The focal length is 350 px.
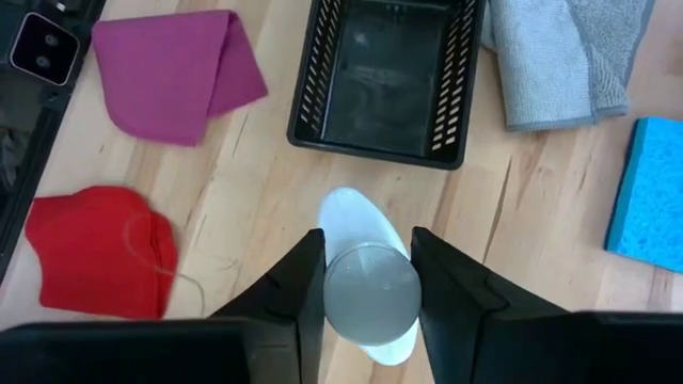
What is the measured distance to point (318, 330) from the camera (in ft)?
0.27

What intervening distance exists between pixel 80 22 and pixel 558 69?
0.38 meters

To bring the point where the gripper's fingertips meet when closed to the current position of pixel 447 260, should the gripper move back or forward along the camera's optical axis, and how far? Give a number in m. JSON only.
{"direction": "back", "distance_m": 0.028}

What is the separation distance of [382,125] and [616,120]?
0.18 meters

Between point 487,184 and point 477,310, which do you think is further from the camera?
point 487,184

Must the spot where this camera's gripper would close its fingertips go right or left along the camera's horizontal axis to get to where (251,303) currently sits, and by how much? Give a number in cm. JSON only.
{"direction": "left", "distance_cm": 2.7}

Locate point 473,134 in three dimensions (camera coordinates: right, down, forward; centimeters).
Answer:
(10.5, -4.3, 27.2)

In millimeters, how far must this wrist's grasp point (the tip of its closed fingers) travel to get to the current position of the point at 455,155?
132

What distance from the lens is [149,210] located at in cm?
27.9

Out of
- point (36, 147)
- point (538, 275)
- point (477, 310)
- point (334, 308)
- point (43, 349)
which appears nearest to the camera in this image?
point (43, 349)

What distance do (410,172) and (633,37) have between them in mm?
200

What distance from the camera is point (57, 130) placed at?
0.29m

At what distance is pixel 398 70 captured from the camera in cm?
27.8

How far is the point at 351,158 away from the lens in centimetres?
27.6

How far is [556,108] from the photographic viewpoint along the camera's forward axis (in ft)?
0.81

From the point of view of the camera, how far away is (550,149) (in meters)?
0.27

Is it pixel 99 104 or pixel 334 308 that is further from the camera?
pixel 99 104

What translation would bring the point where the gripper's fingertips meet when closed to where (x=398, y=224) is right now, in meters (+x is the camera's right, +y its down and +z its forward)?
(0.035, 0.009, 0.161)

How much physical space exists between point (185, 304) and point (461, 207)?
231 millimetres

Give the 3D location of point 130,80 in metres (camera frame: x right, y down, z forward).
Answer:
(-0.168, -0.088, 0.277)

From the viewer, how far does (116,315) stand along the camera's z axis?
27.4cm

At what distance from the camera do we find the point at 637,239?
24.4cm

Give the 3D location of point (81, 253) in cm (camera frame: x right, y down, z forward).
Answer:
(-20.9, 5.2, 27.9)

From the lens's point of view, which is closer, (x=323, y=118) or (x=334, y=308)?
(x=334, y=308)

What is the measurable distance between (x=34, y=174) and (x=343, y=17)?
0.949ft

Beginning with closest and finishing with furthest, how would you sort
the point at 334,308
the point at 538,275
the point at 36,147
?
the point at 334,308
the point at 538,275
the point at 36,147

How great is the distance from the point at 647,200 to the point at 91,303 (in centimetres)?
42.9
